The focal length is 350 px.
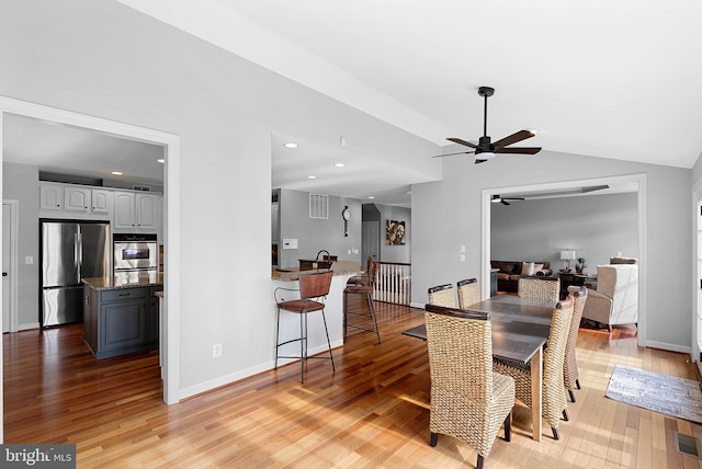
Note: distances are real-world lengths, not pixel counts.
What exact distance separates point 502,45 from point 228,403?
3.38 metres

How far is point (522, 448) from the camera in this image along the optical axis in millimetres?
2289

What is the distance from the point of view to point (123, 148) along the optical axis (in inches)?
168

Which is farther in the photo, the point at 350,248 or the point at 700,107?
the point at 350,248

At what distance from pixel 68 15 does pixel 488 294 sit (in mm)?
6167

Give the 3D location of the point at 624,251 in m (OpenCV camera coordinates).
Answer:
(6.55, 0.41, 8.32)

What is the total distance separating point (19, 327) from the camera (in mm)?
5098

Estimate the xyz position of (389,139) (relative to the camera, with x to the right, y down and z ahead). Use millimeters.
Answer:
(570, -1388, 5086)

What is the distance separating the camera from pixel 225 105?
126 inches

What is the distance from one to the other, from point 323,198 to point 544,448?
6.41m

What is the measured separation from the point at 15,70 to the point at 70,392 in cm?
258

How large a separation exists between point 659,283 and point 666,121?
8.51 feet

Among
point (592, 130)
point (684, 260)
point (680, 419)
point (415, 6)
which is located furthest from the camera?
point (684, 260)

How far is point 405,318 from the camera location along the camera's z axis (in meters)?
5.91

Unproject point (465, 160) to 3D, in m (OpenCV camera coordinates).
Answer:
(2.03, -1.31, 6.15)

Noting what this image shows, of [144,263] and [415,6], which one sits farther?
[144,263]

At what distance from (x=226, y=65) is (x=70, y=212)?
431 cm

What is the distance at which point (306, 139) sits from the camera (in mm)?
3857

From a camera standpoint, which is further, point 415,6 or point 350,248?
point 350,248

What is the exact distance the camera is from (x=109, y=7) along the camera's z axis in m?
2.52

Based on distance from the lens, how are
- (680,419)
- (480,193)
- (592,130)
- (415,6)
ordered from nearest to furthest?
(415,6)
(680,419)
(592,130)
(480,193)

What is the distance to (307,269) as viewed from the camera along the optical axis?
17.2 feet

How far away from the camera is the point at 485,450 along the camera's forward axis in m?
2.03
